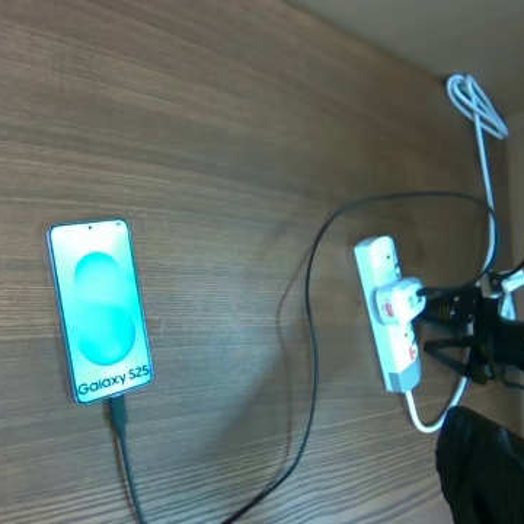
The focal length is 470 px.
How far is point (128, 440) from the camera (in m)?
0.400
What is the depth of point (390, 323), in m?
0.596
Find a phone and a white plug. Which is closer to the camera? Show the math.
Phone: pixel (105, 335), depth ≈ 38.7 cm
White plug: pixel (399, 304), depth ≈ 58.0 cm
Compare the depths: 38.7 < 58.0
Closer to the camera: phone
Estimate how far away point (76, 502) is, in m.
0.371
